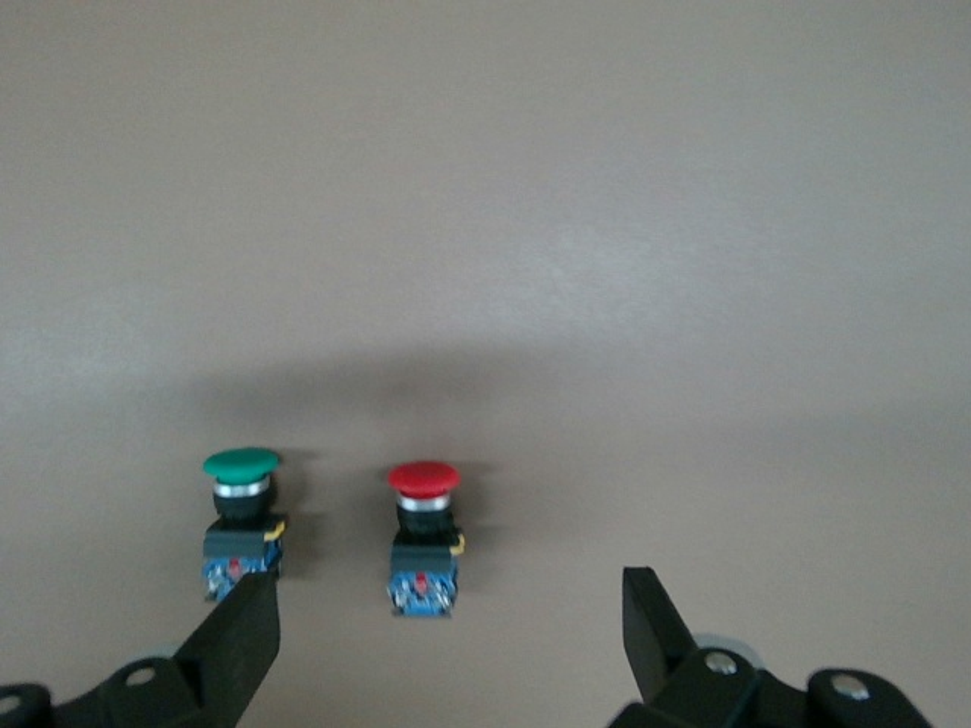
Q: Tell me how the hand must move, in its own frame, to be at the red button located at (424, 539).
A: left 2.3 centimeters, then down 5.1 centimeters, then forward 14.8 centimeters
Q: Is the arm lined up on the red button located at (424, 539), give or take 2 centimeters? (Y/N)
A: N
